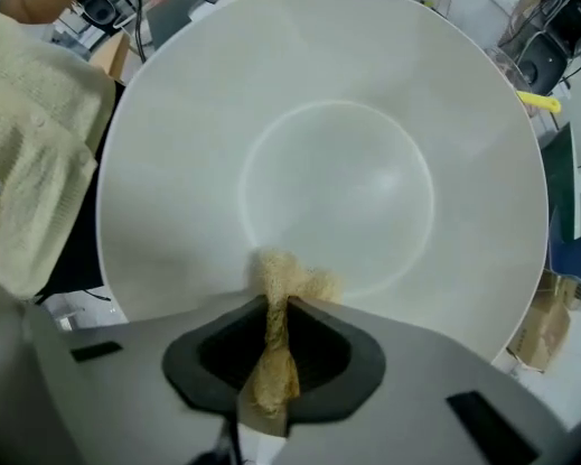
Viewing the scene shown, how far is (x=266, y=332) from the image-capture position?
10.2 cm

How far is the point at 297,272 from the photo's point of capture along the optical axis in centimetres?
11.4

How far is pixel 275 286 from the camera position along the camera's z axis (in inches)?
4.22

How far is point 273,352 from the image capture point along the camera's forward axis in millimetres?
103

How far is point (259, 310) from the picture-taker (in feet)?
0.308
